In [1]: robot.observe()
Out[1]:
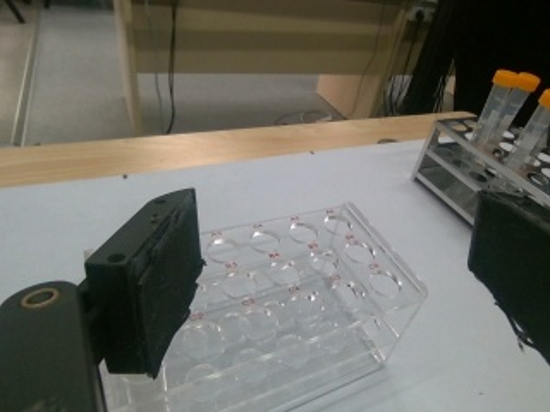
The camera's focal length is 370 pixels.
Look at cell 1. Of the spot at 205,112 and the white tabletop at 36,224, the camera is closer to the white tabletop at 36,224.
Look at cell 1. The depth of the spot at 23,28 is 104.8 in.
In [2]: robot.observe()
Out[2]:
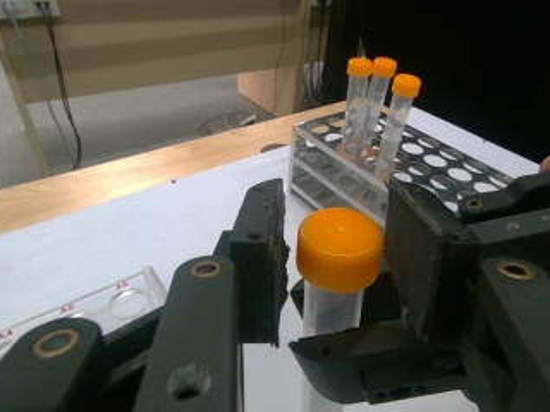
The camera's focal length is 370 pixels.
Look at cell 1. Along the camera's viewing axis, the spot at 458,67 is 56.4 in out.
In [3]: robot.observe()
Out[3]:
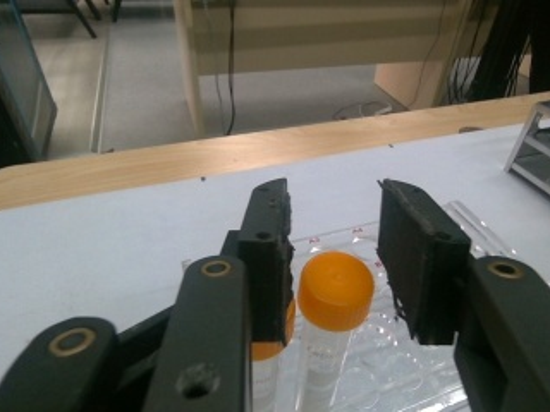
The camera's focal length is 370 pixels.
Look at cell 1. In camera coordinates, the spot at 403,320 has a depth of 9.5 in.
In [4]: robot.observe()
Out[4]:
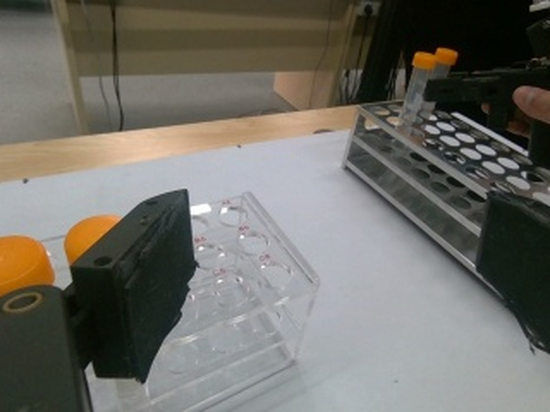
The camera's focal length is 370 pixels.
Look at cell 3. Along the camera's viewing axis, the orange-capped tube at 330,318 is 3.4 in out.
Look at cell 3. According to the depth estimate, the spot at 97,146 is 66.6 in from the camera.
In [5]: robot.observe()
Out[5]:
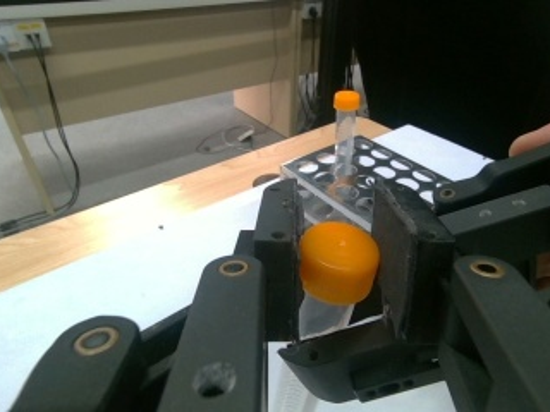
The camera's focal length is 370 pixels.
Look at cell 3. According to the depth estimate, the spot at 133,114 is 76.8 in from the camera.
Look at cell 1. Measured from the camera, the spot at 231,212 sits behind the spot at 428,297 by 2.0 in.
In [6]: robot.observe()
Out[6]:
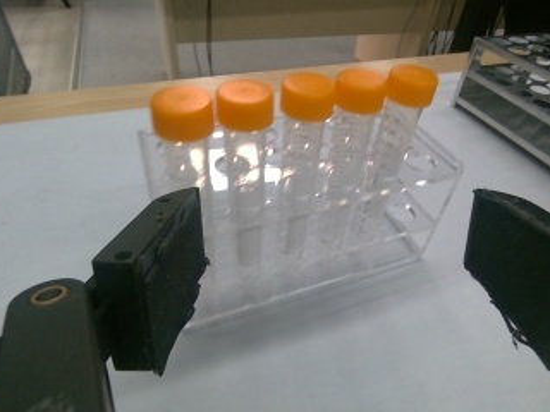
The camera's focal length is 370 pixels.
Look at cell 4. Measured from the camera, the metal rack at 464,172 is 11.2 in away.
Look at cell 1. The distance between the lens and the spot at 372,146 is 18.2 in.
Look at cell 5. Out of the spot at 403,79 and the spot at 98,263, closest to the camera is the spot at 98,263.
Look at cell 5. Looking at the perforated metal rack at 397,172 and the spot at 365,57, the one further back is the spot at 365,57.
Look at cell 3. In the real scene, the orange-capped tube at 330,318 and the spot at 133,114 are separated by 81.3 in, point to point.
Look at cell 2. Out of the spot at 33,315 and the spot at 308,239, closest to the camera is the spot at 308,239.
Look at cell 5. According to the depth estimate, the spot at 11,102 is 48.6 in from the camera.
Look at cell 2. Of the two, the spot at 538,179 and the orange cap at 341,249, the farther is the spot at 538,179.
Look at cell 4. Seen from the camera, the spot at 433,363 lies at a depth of 9.1 in.
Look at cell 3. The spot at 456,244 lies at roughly 2.8 in from the camera.
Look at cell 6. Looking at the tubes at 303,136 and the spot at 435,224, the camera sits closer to the tubes at 303,136.
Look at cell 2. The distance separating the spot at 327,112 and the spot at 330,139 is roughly 11.4 in.
